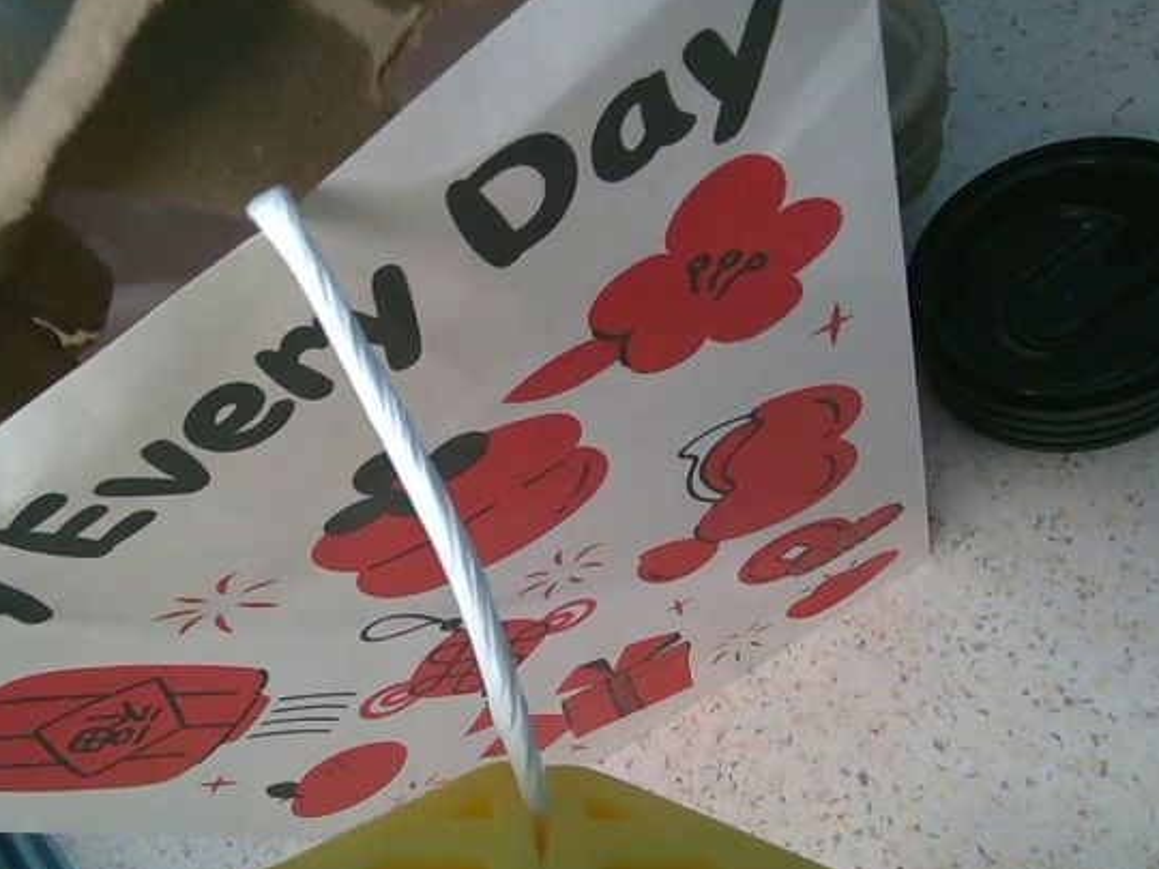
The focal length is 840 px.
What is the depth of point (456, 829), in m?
0.074
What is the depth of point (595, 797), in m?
0.081
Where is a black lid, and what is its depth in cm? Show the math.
Position in the image: (1065, 273)
Opposite edges: (1062, 144), (1062, 447)
Apparent span = 447 - 144 = 303 px
Real span ≈ 9.4 cm
Distance from the camera = focal length × real span / apparent span = 840 × 9.4 / 303 = 26.1 cm
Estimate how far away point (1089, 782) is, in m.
0.252
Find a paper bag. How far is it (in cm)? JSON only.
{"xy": [164, 612], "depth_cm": 14.5}
